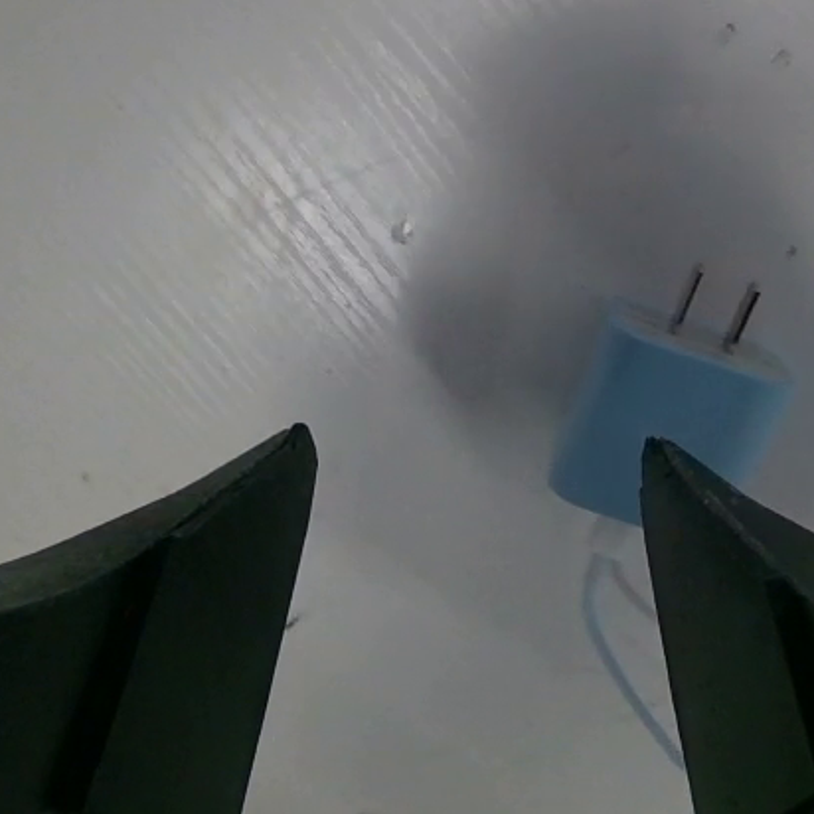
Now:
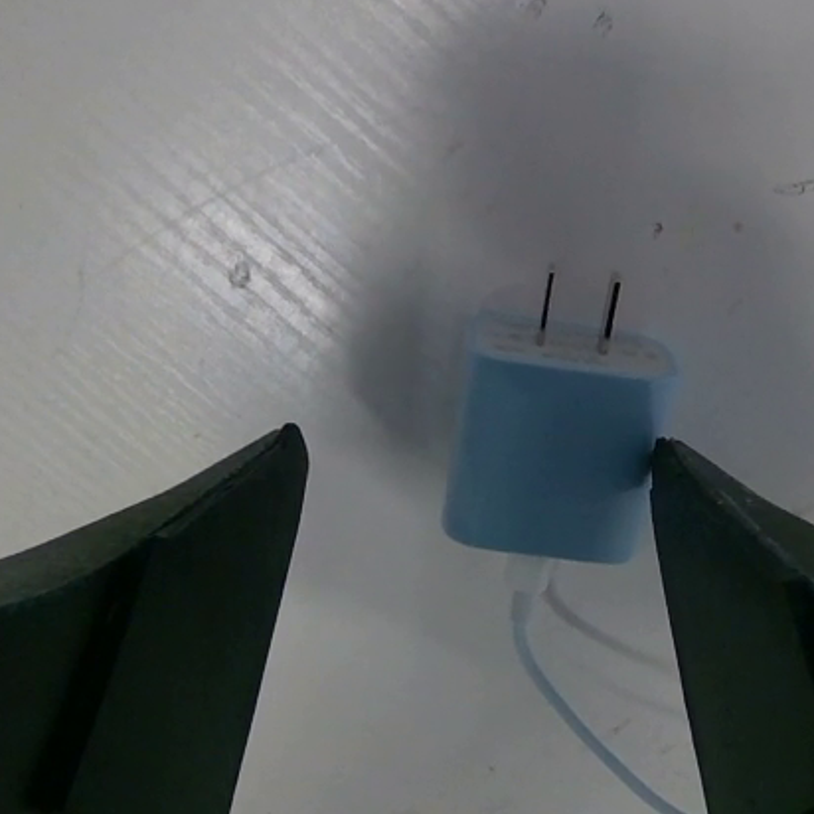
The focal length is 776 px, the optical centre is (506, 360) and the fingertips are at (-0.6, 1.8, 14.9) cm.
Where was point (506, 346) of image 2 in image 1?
[644, 329]
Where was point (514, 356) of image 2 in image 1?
[651, 339]
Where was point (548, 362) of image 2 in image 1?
[680, 350]
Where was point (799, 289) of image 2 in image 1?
out of view
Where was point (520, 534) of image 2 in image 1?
[614, 501]
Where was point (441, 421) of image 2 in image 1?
[541, 392]
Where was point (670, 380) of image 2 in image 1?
[784, 387]
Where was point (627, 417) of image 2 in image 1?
[744, 412]
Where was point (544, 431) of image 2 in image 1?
[665, 411]
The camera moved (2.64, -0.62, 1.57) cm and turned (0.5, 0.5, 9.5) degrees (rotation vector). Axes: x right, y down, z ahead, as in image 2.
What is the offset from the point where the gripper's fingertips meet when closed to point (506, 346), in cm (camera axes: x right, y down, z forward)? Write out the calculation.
In image 1: (644, 329)
Lens distortion: small
With the camera's turn undone = (644, 329) rotated by (-0.5, -0.5, -9.5) degrees = (631, 314)
Disparity in x = 631 - 506 = 125 px
Pixels from centre = 631 - 506 = 125 px
Depth = (focal length · move right - pixels from centre · move ahead) / disparity = (776 · 2.64 - 125 · 1.57) / 125 = (2048.64 - 196.25) / 125 = 1852.39 / 125 = 14.8 cm
Right of the camera = (x - centre x) · depth / focal length = (506 - 506) · 14.8 / 776 = 0.0 cm
Down from the camera = (y - centre y) · depth / focal length = (346 - 360) · 14.8 / 776 = -0.3 cm
Offset = (right, down, depth) - fingertips = (0.0, -0.3, 14.8) - (-0.6, 1.8, 14.9) = (0.6, -2.1, -0.1) cm
Would closing now pinch that exact spot? maybe
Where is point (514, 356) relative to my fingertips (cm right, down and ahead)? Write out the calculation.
In image 1: (651, 339)
Lens distortion: small
With the camera's turn undone = (651, 339) rotated by (-0.5, -0.5, -9.5) degrees = (639, 323)
Disparity in x = 639 - 514 = 125 px
Pixels from centre = 639 - 506 = 133 px
Depth = (focal length · move right - pixels from centre · move ahead) / disparity = (776 · 2.64 - 133 · 1.57) / 125 = (2048.64 - 208.81) / 125 = 1839.83 / 125 = 14.7 cm
Right of the camera = (x - centre x) · depth / focal length = (514 - 506) · 14.7 / 776 = 0.2 cm
Down from the camera = (y - centre y) · depth / focal length = (356 - 360) · 14.7 / 776 = -0.1 cm
Offset = (right, down, depth) - fingertips = (0.2, -0.1, 14.7) - (-0.6, 1.8, 14.9) = (0.8, -1.9, -0.2) cm
Would closing now pinch that exact spot? maybe
